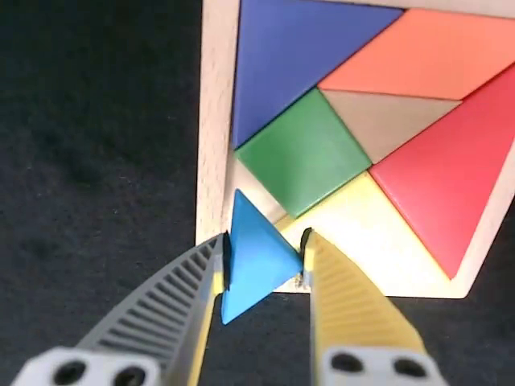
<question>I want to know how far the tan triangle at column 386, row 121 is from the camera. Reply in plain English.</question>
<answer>In camera coordinates, the tan triangle at column 386, row 121 has a depth of 12.6 centimetres.</answer>
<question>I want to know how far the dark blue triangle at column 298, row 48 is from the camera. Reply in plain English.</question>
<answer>In camera coordinates, the dark blue triangle at column 298, row 48 has a depth of 11.3 centimetres.</answer>
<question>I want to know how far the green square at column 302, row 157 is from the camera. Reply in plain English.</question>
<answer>In camera coordinates, the green square at column 302, row 157 has a depth of 12.9 centimetres.</answer>
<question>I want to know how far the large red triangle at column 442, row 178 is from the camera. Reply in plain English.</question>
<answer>In camera coordinates, the large red triangle at column 442, row 178 has a depth of 13.8 centimetres.</answer>
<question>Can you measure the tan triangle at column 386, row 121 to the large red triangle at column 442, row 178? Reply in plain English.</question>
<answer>The distance from the tan triangle at column 386, row 121 to the large red triangle at column 442, row 178 is 3.4 centimetres.</answer>
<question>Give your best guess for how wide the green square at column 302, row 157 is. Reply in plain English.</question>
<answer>Side to side, the width of the green square at column 302, row 157 is about 3.5 centimetres.</answer>
